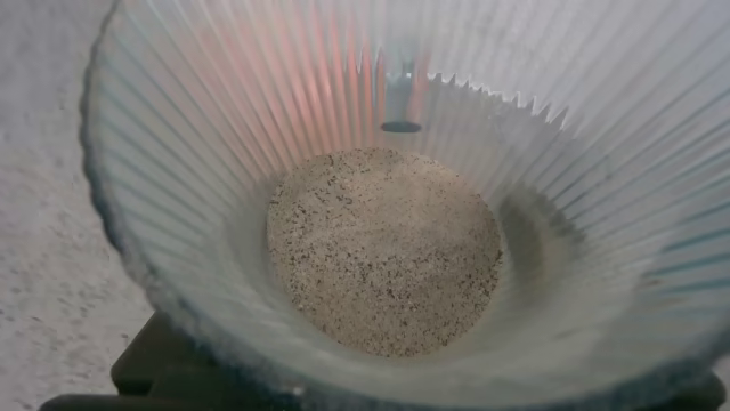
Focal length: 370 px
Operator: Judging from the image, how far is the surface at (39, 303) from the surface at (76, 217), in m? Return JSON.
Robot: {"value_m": 0.056}
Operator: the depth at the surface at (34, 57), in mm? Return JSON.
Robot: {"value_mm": 262}
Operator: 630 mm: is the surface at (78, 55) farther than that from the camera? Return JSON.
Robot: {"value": false}
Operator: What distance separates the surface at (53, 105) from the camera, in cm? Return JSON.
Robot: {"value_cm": 25.7}
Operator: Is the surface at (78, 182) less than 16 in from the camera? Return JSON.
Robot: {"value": true}
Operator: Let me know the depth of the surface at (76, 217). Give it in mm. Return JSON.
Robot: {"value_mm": 242}
